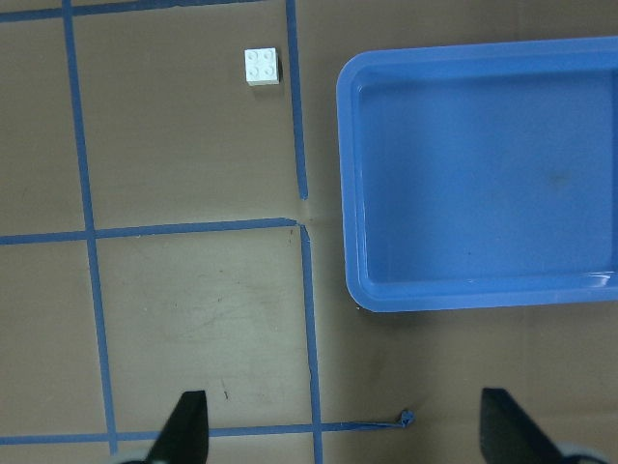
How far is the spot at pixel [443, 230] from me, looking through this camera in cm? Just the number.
49.2

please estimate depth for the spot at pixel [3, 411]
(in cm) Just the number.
53.2

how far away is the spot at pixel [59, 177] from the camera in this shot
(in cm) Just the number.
50.7

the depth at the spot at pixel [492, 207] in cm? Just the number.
48.8

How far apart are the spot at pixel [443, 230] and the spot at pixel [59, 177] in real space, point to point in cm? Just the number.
43.6

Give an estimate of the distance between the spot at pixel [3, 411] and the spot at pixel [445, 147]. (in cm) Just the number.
60.1

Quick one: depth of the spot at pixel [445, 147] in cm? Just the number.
48.3

